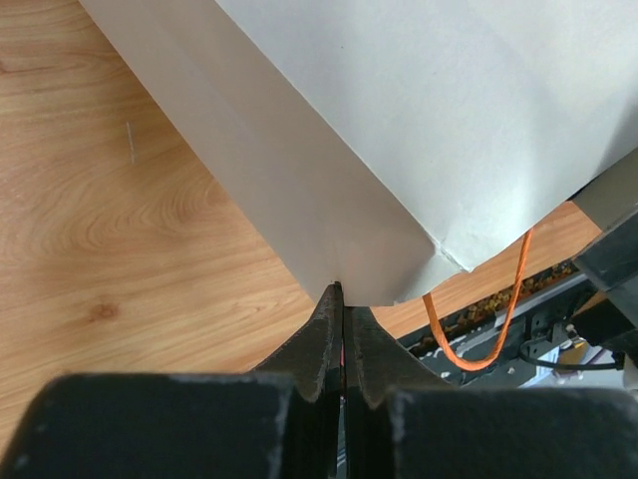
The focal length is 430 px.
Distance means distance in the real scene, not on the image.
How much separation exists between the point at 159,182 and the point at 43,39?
3.48 inches

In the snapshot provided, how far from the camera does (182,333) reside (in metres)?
0.300

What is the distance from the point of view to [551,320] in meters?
0.508

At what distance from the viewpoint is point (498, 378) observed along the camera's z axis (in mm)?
491

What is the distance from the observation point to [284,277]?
32.5 centimetres

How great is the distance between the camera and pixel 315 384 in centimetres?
7.0

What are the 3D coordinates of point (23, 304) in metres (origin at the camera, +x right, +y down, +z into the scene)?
(-0.166, 0.037, 0.251)

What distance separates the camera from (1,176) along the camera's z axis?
0.231 meters

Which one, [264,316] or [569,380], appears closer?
[264,316]

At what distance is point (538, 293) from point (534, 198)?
43.0 centimetres

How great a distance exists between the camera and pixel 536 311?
490 mm

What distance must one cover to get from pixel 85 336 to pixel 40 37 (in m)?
0.167

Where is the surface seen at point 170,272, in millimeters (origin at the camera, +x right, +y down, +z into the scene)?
(-95, 22, 285)

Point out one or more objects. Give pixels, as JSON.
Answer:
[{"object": "paper bag", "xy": [476, 120]}]

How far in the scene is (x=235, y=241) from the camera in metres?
0.299

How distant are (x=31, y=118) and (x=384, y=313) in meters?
0.286

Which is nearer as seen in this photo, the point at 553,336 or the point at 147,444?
the point at 147,444

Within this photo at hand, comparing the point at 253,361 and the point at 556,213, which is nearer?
the point at 253,361
